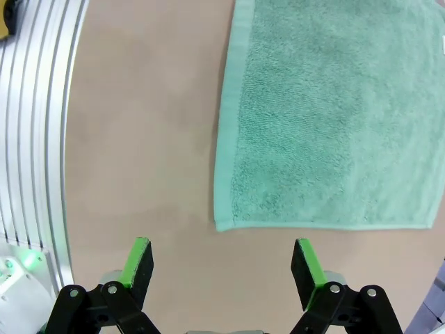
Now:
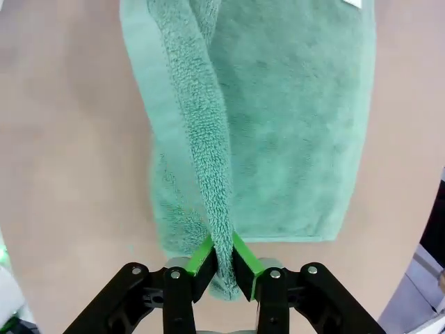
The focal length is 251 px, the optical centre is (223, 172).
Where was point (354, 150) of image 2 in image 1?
[421, 157]
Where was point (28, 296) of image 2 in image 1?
hidden
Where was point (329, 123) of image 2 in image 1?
[409, 134]
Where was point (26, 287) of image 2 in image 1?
hidden
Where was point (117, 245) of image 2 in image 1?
[234, 243]
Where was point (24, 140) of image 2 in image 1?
[137, 123]
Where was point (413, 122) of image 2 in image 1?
out of view
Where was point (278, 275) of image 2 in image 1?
on the gripper
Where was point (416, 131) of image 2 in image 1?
out of view
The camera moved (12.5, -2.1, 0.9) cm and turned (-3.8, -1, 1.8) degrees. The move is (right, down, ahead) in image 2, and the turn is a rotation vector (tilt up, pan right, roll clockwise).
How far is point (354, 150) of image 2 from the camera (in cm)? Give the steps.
Match in image 1: (421, 157)
Lens distortion: too large to triangulate
Depth ≈ 23.8 cm
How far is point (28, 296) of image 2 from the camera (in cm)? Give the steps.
Match in image 1: hidden, so can't triangulate
Depth ≈ 24.0 cm
